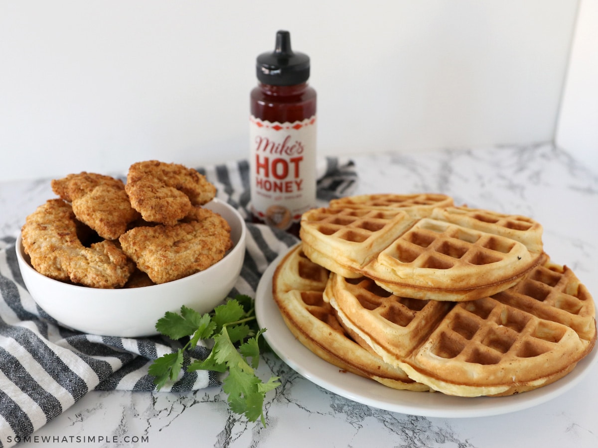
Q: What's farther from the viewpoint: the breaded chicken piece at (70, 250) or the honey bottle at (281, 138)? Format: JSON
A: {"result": "honey bottle"}
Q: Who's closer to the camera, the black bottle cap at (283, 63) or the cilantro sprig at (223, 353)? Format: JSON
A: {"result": "cilantro sprig"}
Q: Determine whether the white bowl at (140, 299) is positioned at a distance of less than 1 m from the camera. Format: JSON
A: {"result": true}
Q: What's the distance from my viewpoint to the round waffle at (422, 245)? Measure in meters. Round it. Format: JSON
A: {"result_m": 0.69}
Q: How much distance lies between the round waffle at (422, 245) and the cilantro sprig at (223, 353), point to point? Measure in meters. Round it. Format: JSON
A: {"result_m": 0.19}
